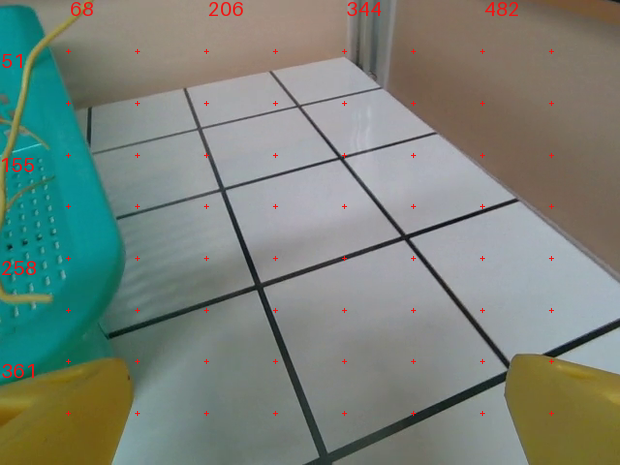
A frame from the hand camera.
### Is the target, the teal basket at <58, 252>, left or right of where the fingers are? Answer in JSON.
{"value": "left"}

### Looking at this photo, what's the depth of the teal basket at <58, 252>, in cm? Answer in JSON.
{"value_cm": 25.0}

